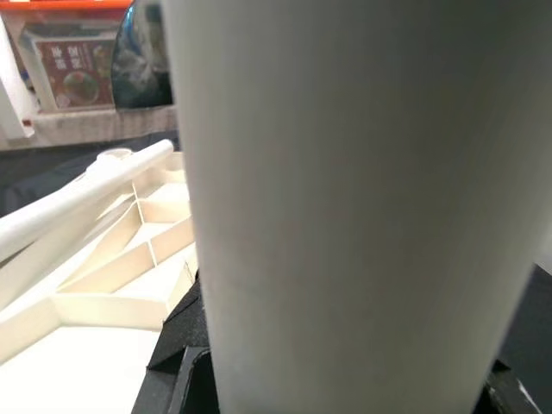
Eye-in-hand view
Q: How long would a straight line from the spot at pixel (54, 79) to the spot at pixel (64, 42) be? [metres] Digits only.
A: 0.101
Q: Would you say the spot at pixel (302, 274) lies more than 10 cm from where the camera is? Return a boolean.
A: False
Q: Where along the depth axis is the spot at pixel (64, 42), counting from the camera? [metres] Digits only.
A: 0.902
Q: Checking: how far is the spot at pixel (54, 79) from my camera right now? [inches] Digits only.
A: 36.7
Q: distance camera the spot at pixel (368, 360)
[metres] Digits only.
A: 0.056
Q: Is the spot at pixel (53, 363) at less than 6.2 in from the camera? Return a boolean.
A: False
